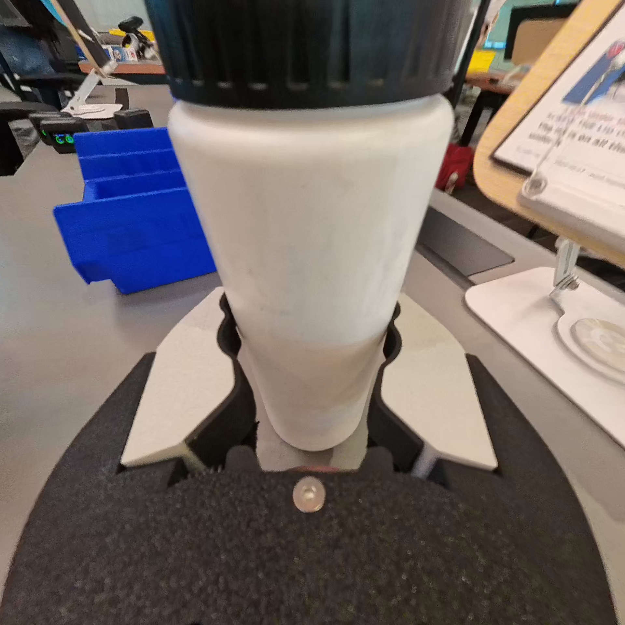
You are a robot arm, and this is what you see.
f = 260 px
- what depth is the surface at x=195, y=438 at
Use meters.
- Approximately 0.062 metres.
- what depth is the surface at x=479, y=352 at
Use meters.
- Approximately 0.246 metres.
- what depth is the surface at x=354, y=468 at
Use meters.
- Approximately 0.176 metres.
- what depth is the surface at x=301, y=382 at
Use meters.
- Approximately 0.105 metres.
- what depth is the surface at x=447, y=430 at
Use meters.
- Approximately 0.064 metres.
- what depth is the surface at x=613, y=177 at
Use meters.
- Approximately 0.159 metres.
